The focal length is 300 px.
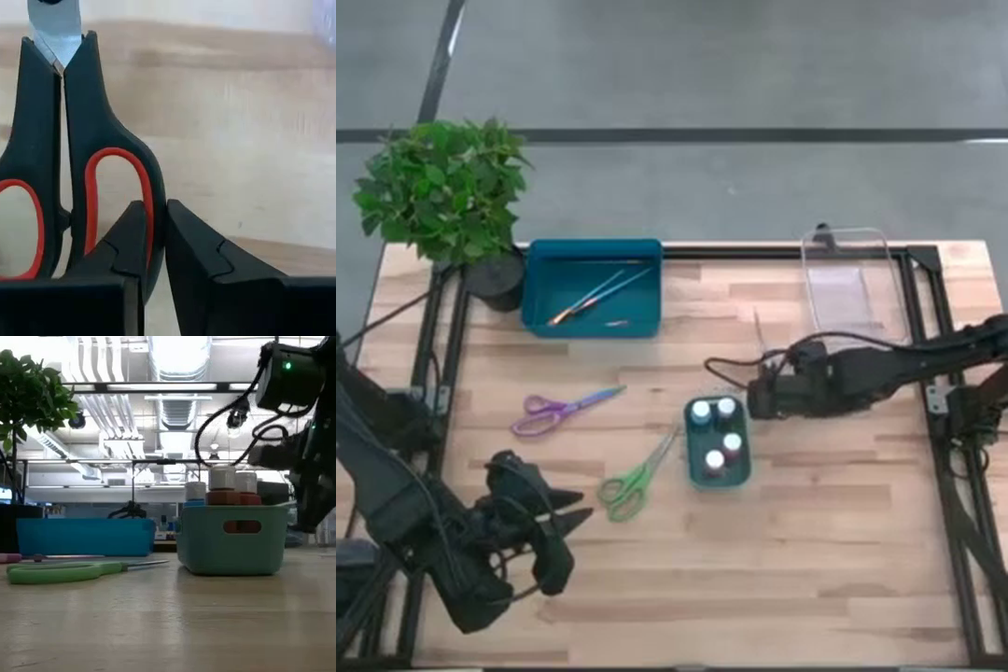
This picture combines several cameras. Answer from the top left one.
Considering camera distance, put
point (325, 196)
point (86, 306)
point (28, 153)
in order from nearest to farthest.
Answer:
1. point (86, 306)
2. point (28, 153)
3. point (325, 196)

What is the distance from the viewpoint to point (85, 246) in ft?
0.32

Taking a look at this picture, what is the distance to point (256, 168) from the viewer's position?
152 mm

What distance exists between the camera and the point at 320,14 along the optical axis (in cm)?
15.2

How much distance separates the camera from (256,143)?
152 millimetres

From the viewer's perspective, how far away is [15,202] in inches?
6.06

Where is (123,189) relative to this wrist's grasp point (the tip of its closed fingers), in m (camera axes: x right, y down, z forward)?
(-0.020, -0.006, 0.042)

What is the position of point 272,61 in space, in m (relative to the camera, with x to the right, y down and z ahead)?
(0.050, -0.051, 0.152)

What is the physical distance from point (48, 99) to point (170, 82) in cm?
7.8

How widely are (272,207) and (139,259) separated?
0.10 metres

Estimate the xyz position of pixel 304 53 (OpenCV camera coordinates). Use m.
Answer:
(0.064, -0.055, 0.152)

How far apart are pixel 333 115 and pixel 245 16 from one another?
2.50 inches

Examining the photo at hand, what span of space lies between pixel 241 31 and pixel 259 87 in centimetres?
2.9

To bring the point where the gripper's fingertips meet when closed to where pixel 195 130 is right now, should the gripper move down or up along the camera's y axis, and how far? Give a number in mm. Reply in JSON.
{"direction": "up", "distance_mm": 36}

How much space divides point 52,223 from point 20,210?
72 millimetres

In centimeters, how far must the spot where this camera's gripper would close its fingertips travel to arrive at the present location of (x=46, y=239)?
4.0

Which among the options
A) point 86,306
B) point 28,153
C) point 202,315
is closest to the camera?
point 86,306

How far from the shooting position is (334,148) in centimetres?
15.2

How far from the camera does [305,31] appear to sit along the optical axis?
0.498 ft

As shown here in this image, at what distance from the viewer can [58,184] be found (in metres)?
0.10

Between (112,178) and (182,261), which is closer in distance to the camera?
(182,261)

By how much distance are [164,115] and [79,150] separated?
0.07 m

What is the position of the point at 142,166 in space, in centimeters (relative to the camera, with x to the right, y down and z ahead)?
(-0.8, 0.0, 9.5)

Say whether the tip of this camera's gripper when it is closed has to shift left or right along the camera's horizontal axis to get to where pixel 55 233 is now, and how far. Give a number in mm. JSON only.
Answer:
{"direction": "left", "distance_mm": 34}

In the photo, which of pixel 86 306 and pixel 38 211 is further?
pixel 38 211

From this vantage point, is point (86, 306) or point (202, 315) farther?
point (202, 315)

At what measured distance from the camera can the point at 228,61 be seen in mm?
152
